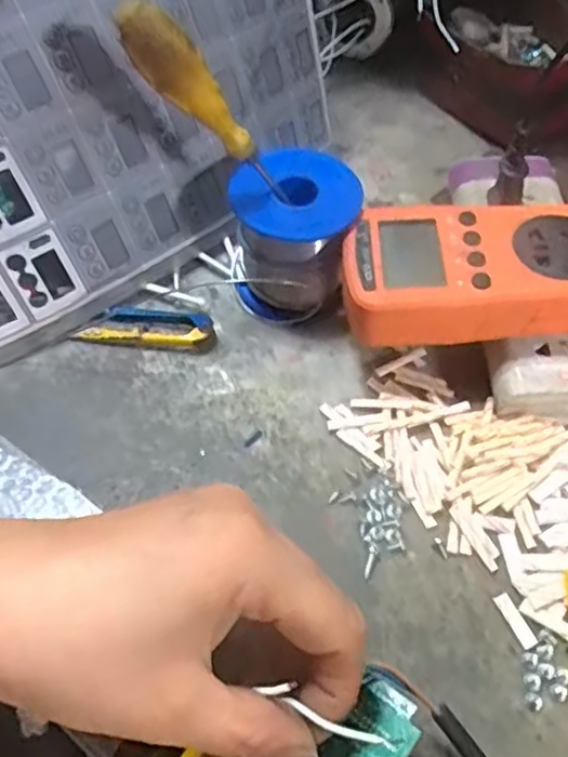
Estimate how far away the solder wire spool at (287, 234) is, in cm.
36.4
